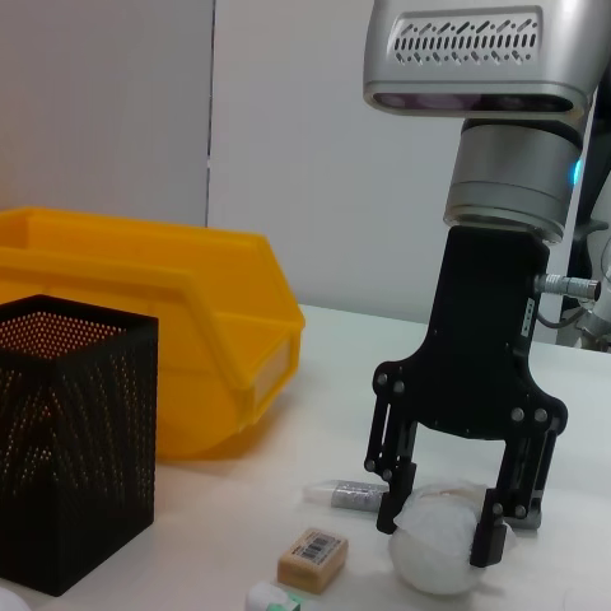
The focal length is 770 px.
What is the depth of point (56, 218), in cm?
56.8
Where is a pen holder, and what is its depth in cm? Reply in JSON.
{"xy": [54, 446], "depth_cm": 32.0}
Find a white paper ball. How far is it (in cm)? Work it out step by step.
Location: (439, 563)
Edges: (391, 537), (472, 538)
Size in the image = √((472 − 391)² + (538 − 537)²) = 81 px
Physical size ≈ 3.7 cm
Depth = focal length × physical size ÷ size in the image = 770 × 3.7 ÷ 81 = 35.2 cm
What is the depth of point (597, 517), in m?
0.450
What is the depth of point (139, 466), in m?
0.379
